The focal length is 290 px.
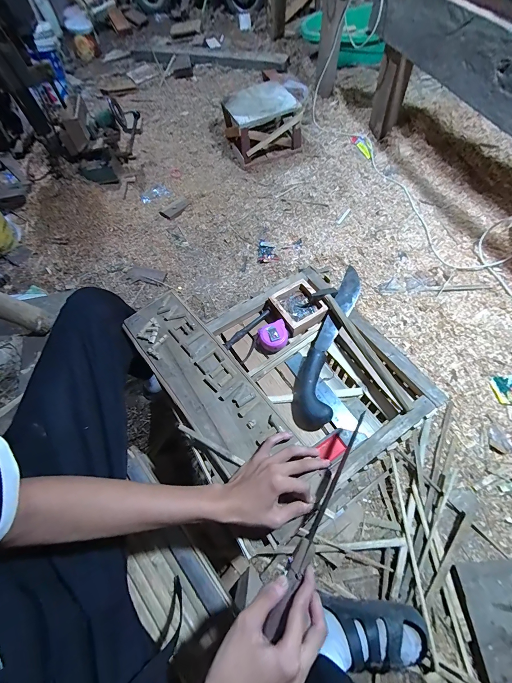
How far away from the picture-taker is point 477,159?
4.196ft

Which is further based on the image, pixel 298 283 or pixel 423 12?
pixel 423 12

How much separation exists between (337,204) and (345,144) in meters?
0.54

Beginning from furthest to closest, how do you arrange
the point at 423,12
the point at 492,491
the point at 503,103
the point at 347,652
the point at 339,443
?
the point at 423,12
the point at 503,103
the point at 492,491
the point at 347,652
the point at 339,443

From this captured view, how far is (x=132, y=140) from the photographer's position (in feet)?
4.86

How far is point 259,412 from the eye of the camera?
0.50 metres

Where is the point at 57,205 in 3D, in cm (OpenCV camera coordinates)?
(-89.8, -61.8, 131.2)

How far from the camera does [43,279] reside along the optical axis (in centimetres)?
120.3

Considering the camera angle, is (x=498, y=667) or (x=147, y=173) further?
(x=147, y=173)

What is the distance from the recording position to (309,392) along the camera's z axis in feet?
1.69

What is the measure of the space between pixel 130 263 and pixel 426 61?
141.0cm

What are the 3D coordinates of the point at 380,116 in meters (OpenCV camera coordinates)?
(0.628, -1.134, 1.457)

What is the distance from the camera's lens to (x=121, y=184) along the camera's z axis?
4.552 feet

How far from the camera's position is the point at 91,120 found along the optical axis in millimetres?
1318

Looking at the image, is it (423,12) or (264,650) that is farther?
(423,12)

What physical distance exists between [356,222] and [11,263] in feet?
4.93

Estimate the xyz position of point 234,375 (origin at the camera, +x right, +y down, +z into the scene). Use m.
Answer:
(-0.039, 0.062, 0.533)

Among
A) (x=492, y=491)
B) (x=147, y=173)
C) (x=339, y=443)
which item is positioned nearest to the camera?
(x=339, y=443)

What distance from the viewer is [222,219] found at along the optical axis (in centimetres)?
134.8

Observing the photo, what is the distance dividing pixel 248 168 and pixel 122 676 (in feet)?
5.89

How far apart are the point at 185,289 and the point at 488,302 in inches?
43.72

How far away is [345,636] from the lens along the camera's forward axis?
60.0 centimetres

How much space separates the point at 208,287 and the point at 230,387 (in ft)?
2.38
